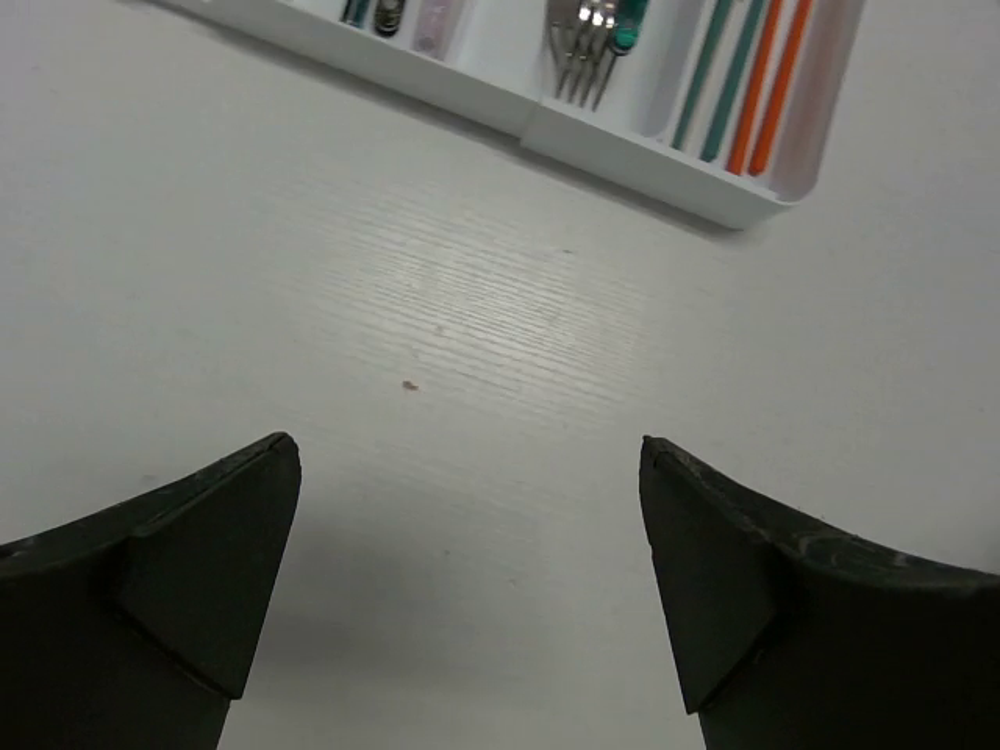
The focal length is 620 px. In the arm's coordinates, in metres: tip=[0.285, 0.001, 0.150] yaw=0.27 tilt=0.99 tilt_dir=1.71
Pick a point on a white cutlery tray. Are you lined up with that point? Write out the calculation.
White cutlery tray: pixel (616, 152)
Where the gripper would land, going straight down: (418, 443)
Gap right in the image ≈ 0.083 m
Gap up in the image ≈ 0.133 m
Image right, in the arm's axes = (cos(yaw), sin(yaw)) = (cos(0.27), sin(0.27)) = (0.964, 0.267)
Image up, in the arm's axes = (-sin(yaw), cos(yaw)) = (-0.267, 0.964)
Move = gap right × image right + gap up × image up = 0.083 × (0.964, 0.267) + 0.133 × (-0.267, 0.964) = (0.045, 0.150) m
New position = tip + move = (0.285, 0.001) + (0.045, 0.150) = (0.330, 0.151) m
Length of the move = √(0.045² + 0.150²) = 0.157 m
Lined up (within 0.02 m)? 0.157 ≥ 0.02, so no
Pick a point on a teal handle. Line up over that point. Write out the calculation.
Teal handle: pixel (735, 77)
Where the gripper would land, going straight down: (418, 443)
Gap right in the image ≈ 0.160 m
Gap up in the image ≈ 0.191 m
Image right, in the arm's axes = (cos(yaw), sin(yaw)) = (cos(0.27), sin(0.27)) = (0.964, 0.267)
Image up, in the arm's axes = (-sin(yaw), cos(yaw)) = (-0.267, 0.964)
Move = gap right × image right + gap up × image up = 0.160 × (0.964, 0.267) + 0.191 × (-0.267, 0.964) = (0.103, 0.227) m
New position = tip + move = (0.285, 0.001) + (0.103, 0.227) = (0.388, 0.228) m
Length of the move = √(0.103² + 0.227²) = 0.249 m
Lined up to begin with (within 0.02 m)? 0.249 ≥ 0.02, so no
